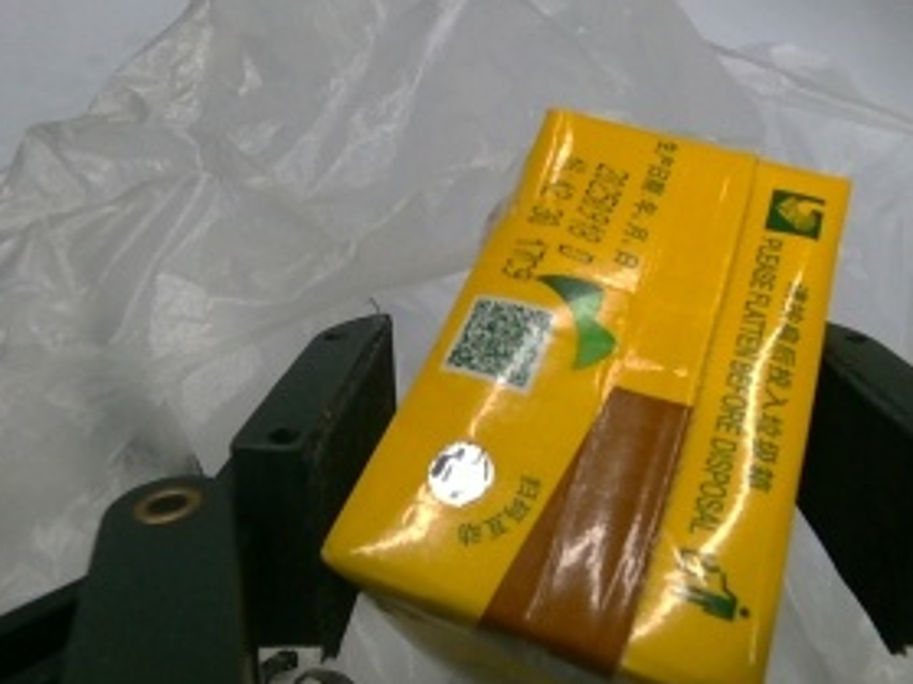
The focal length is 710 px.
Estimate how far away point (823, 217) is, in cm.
7.9
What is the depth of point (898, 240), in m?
0.20
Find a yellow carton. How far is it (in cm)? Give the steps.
Position in the image: (567, 515)
Edges: (439, 341), (799, 451)
Size in pixels = √((799 - 439)² + (451 - 341)²) = 376 px
Physical size ≈ 3.4 cm
Distance = focal length × physical size / size in pixels = 710 × 3.4 / 376 = 6.4 cm
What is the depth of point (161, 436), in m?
0.18
